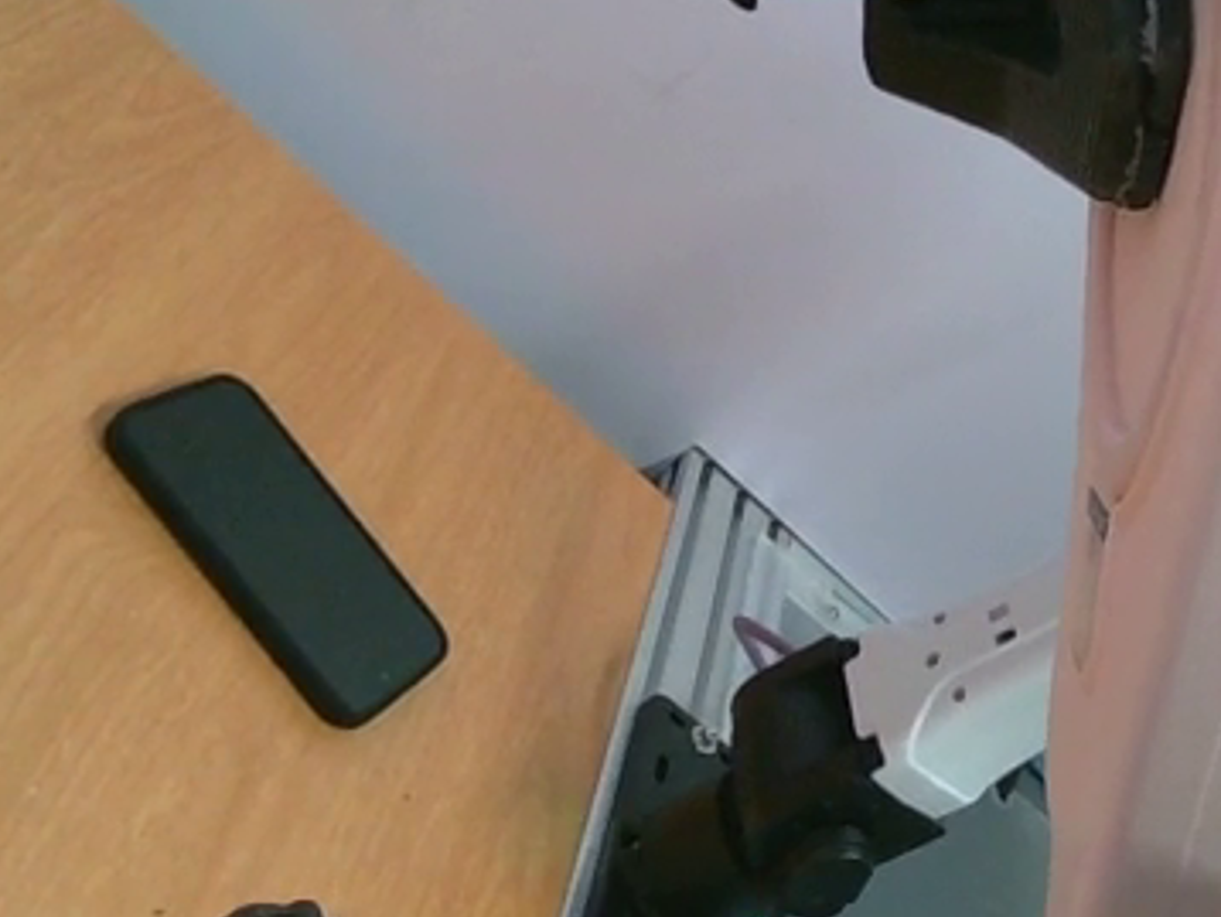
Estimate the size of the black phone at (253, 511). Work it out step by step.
Real size: about 14.7 cm
Edges: (162, 397), (398, 693)
Size in the image = sqrt((398 - 162)^2 + (693 - 397)^2) = 379 px
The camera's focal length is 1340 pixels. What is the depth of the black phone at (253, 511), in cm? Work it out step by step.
Depth = focal length * real size / size in the image = 1340 * 14.7 / 379 = 52.0 cm
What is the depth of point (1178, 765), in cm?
9.2
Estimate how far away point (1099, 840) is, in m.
0.10
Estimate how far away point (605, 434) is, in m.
0.83
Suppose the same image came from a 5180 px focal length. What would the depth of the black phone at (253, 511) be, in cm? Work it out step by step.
Depth = focal length * real size / size in the image = 5180 * 14.7 / 379 = 200.9 cm
